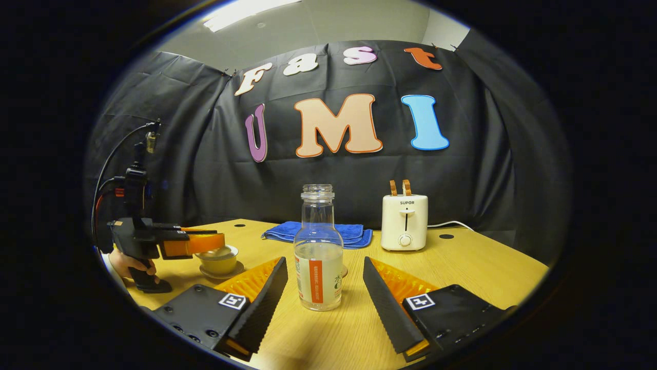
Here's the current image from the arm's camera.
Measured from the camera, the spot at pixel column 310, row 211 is 172 mm away.
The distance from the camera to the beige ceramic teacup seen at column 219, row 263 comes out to 203 mm.
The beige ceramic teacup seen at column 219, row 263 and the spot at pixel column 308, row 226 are 191 mm apart.
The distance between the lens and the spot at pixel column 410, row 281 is 94 mm.
